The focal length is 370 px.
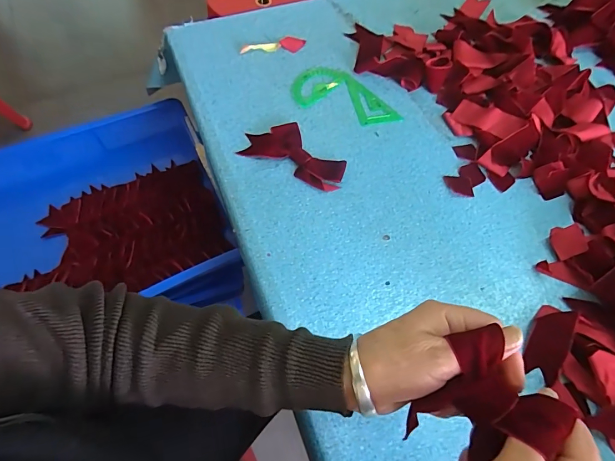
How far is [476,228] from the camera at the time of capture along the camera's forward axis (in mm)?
470

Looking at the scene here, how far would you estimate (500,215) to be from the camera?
1.573 feet

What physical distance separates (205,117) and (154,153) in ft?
0.963

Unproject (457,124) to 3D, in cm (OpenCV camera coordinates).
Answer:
(21.9, -15.5, 53.2)

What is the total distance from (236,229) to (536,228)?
38.5cm

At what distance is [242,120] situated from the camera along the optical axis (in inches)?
21.01

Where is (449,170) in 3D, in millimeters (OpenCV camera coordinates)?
(197, -83, 505)

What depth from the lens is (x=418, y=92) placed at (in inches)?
22.37

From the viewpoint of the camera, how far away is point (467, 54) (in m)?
0.574

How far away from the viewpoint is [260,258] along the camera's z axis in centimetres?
43.6

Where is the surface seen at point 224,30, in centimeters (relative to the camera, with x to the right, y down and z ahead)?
(-13.7, -33.0, 60.3)

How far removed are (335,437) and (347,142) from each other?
1.202ft

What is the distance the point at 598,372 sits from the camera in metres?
0.361

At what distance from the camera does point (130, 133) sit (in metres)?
0.729

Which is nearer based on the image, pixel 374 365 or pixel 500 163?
pixel 374 365

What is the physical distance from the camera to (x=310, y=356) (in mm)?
259

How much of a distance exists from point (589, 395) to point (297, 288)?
0.326m

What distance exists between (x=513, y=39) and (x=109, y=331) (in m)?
0.712

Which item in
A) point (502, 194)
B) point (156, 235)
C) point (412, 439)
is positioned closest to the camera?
point (412, 439)

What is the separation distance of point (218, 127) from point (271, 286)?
0.251m

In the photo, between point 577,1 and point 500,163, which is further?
point 577,1

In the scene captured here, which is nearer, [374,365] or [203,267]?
[374,365]

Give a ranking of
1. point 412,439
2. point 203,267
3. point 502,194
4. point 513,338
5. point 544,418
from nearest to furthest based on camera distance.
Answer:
point 544,418
point 513,338
point 412,439
point 502,194
point 203,267
